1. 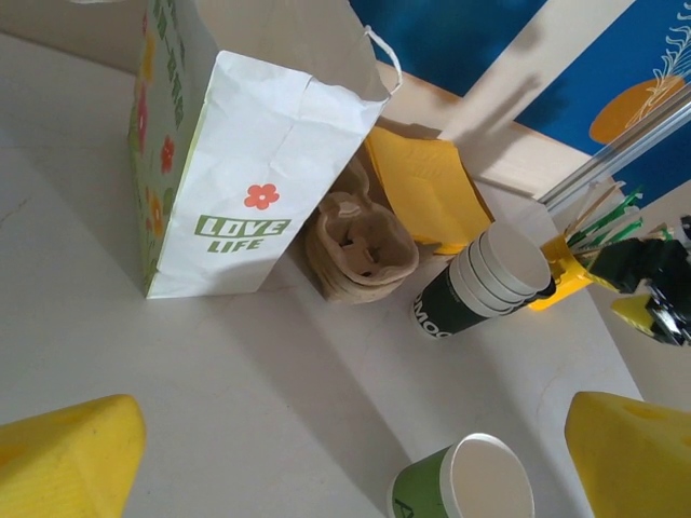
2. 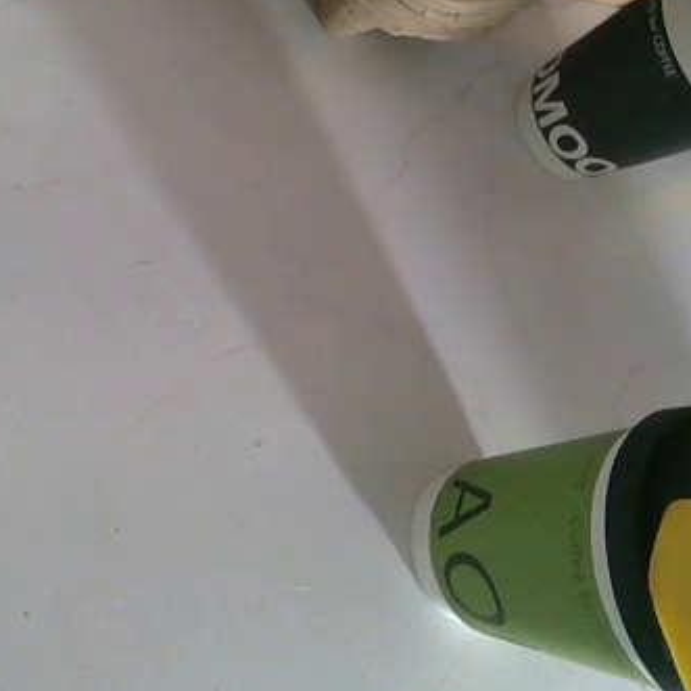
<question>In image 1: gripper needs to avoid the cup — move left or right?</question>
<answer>left</answer>
